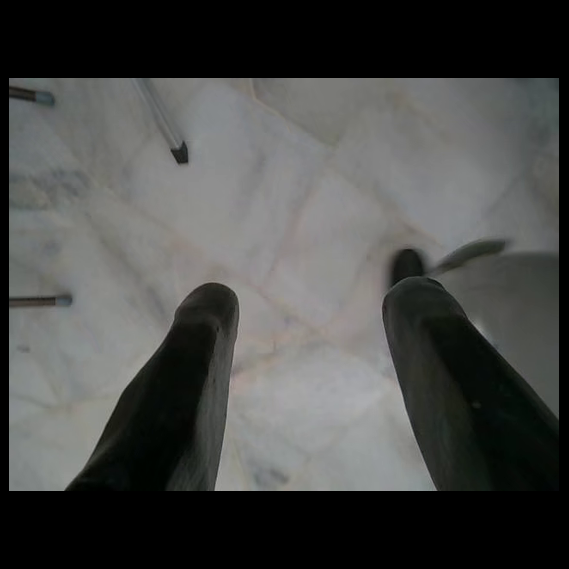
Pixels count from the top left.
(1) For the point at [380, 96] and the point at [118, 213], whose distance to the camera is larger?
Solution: The point at [118, 213]
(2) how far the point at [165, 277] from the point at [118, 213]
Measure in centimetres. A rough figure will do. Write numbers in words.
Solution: Fifteen centimetres
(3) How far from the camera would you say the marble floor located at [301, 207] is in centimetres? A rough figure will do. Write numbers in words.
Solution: Sixty centimetres
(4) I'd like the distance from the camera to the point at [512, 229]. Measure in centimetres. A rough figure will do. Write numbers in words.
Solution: Fifty-four centimetres
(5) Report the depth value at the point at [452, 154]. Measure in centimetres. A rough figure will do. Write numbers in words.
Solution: Fifty-four centimetres
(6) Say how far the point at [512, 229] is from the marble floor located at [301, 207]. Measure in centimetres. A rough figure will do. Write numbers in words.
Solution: Thirty-four centimetres
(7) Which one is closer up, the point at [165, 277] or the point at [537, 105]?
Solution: The point at [537, 105]
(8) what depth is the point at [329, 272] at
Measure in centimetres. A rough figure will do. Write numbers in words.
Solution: Sixty centimetres
